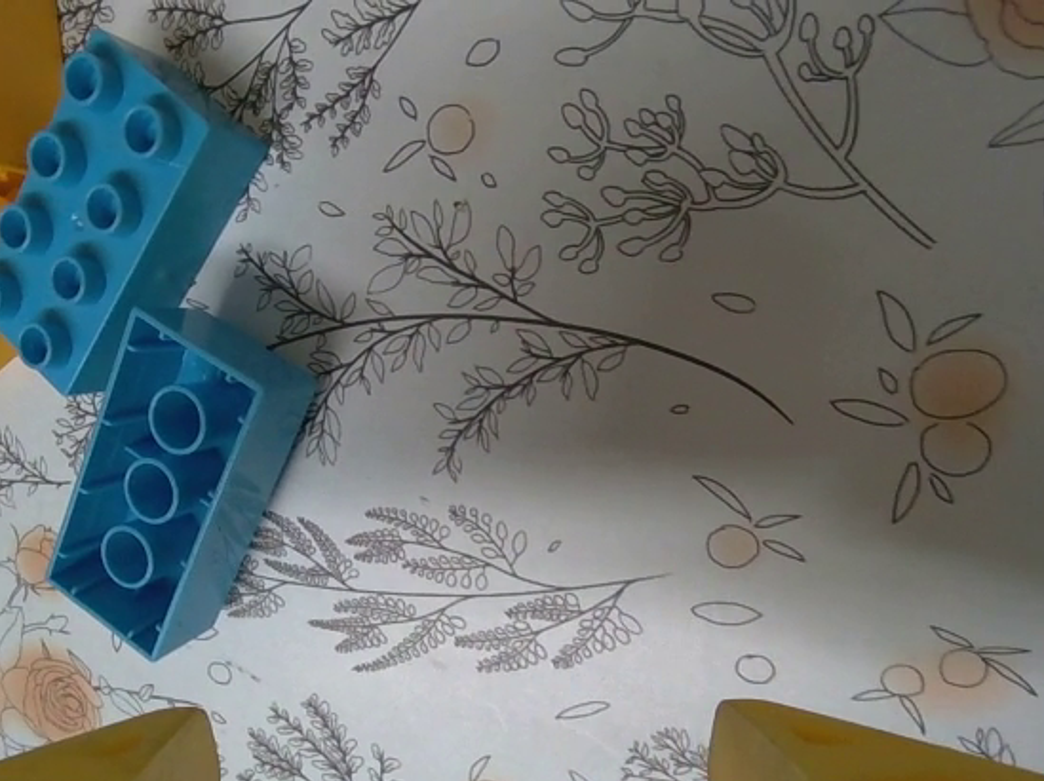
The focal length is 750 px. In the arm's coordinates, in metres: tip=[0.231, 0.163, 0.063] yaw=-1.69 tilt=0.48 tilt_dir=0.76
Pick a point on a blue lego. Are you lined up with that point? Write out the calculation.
Blue lego: at (141, 170)
Going straight down, the gripper lands at: (561, 605)
Gap right in the picture ~ -0.074 m
Gap up in the picture ~ 0.083 m
Picture right, in the arm's axes = (cos(yaw), sin(yaw)) = (cos(-1.69), sin(-1.69)) = (-0.119, -0.993)
Picture up, in the arm's axes = (-sin(yaw), cos(yaw)) = (0.993, -0.119)
Move = gap right * picture right + gap up * picture up = -0.074 * (-0.119, -0.993) + 0.083 * (0.993, -0.119) = (0.091, 0.064) m
New position = tip + move = (0.231, 0.163) + (0.091, 0.064) = (0.322, 0.227) m
Distance to move = sqrt(0.091**2 + 0.064**2) = 0.111 m
Lined up (within 0.02 m)? 0.111 >= 0.02, so no
